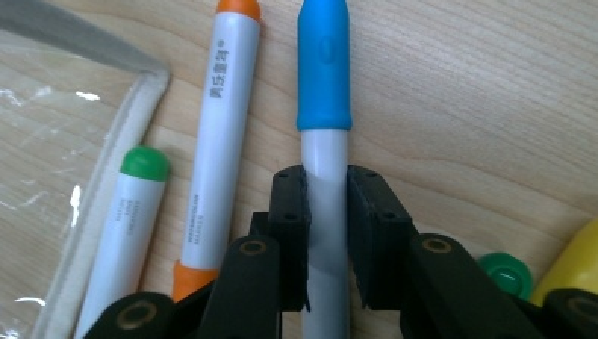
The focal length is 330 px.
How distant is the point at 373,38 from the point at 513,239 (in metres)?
0.081

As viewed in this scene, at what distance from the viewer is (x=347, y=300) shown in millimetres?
86

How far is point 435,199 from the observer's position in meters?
0.109

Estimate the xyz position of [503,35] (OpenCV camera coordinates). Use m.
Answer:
(0.067, -0.044, 0.107)

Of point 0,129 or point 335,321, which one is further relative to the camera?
point 0,129

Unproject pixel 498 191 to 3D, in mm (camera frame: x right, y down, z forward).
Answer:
(65, 7, 107)

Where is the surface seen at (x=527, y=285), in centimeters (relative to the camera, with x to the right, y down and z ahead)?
(6.5, 3.3, 9.4)

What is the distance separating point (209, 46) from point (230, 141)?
0.125 feet

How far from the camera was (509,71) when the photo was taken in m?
0.107

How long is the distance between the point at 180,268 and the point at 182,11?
3.57 inches

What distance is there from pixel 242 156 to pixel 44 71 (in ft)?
0.276

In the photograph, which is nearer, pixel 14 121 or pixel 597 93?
pixel 597 93

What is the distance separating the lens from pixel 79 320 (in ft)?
0.351

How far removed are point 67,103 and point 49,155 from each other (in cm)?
2.1

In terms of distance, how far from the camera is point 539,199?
10.5 centimetres

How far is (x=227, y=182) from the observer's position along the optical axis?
0.353ft

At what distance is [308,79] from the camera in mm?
84

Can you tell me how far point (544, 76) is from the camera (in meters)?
0.106

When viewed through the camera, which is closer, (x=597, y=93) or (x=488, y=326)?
(x=488, y=326)

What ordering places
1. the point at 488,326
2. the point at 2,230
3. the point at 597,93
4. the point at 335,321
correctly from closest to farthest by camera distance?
the point at 488,326, the point at 335,321, the point at 597,93, the point at 2,230

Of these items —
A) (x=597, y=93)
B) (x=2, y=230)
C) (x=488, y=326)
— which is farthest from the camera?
(x=2, y=230)

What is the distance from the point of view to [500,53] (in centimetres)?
10.7

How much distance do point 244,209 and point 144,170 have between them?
0.115ft
